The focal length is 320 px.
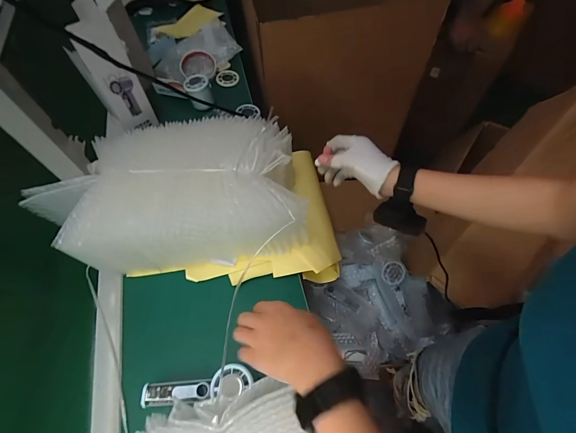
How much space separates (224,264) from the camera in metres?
0.55

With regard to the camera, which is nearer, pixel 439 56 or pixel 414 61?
pixel 414 61

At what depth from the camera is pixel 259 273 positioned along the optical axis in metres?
0.54

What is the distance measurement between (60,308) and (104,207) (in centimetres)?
51.5

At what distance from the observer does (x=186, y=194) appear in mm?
465

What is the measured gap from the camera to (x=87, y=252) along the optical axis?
0.47 meters

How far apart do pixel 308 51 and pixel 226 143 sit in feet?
1.07

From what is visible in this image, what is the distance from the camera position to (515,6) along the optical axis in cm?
109.4

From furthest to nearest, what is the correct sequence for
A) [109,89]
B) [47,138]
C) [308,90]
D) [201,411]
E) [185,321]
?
[308,90], [109,89], [185,321], [47,138], [201,411]

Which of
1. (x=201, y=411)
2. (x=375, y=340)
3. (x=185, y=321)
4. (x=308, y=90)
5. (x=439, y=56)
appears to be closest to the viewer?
(x=201, y=411)

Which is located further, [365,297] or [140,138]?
[365,297]

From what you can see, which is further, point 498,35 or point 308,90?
point 498,35

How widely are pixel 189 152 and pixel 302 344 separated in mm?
350

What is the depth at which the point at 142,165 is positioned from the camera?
0.51 metres

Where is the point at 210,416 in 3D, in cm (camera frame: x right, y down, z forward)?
(-8.7, 22.5, 35.6)

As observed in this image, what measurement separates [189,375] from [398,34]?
756 millimetres

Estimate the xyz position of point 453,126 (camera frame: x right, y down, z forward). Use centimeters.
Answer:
(73.8, -39.9, 141.5)

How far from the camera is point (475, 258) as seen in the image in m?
0.61

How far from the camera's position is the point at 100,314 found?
0.52 meters

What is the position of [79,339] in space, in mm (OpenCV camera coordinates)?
(-530, 312, 807)

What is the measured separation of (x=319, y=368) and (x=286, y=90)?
28.82 inches

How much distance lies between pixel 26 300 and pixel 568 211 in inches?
41.60

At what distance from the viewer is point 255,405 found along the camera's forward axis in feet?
1.16
